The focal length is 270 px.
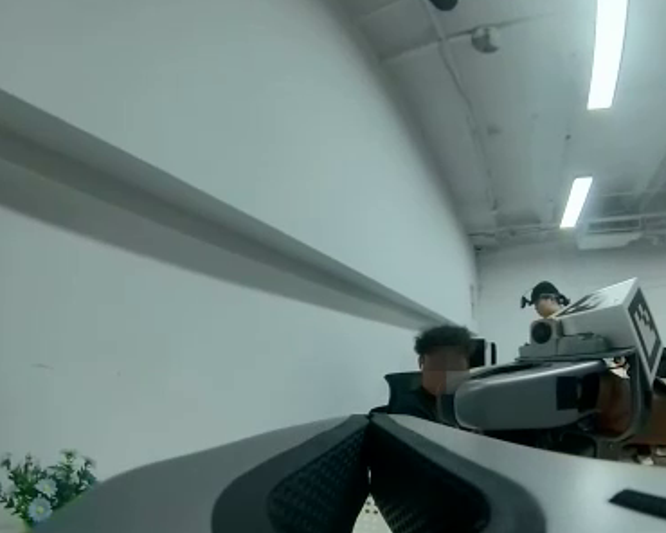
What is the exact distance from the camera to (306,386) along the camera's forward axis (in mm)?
1027

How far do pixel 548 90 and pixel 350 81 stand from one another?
6.317 ft

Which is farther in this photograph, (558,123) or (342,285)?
(558,123)

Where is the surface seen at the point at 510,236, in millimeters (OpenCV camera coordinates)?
(2847, -511, 3833)

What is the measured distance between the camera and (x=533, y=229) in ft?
11.699

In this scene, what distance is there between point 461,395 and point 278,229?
0.745 metres

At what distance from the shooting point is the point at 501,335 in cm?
360.9

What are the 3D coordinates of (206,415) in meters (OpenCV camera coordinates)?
(-0.369, 0.413, 0.691)

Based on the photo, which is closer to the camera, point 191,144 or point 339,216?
point 191,144

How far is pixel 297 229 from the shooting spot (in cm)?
88.0

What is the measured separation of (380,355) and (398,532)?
60.83 inches

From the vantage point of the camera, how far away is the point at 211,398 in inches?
28.13

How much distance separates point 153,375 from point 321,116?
42.31 inches

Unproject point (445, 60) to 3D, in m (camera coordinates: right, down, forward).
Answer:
(0.735, -1.460, 1.547)

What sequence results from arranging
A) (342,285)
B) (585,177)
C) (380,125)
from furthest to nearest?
(585,177), (380,125), (342,285)

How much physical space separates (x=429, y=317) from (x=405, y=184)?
115.8 centimetres

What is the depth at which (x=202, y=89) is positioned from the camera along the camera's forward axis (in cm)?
62.7

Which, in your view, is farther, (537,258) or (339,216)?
(537,258)

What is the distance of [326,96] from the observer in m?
1.114

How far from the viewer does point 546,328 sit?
0.177m

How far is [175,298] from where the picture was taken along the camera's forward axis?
0.682 m

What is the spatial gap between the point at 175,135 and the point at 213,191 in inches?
6.17

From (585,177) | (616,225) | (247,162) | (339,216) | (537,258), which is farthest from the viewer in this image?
(537,258)
